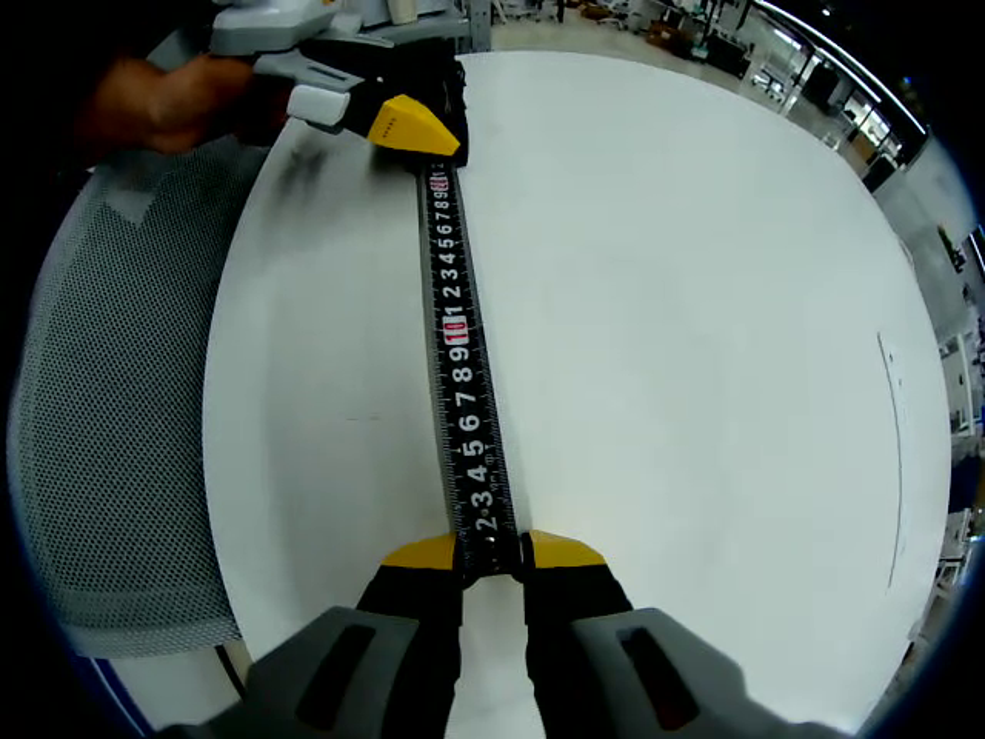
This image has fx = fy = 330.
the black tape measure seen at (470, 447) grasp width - 2.2 centimeters
